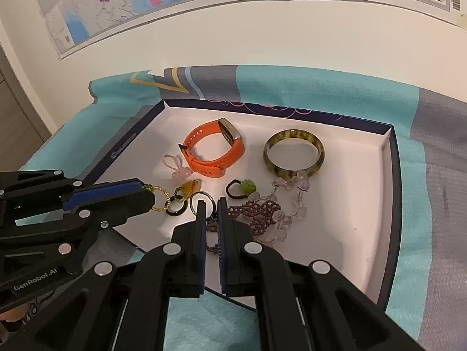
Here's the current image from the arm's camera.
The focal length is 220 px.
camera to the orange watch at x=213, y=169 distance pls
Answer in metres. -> About 0.203 metres.
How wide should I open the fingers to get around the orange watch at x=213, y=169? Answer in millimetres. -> About 60 millimetres.
